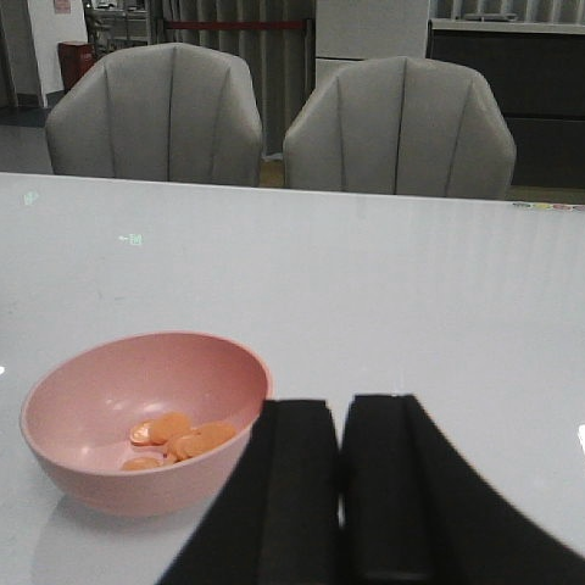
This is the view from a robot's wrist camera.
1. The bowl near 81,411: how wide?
about 4.9 inches
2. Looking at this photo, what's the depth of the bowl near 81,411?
about 14.3 inches
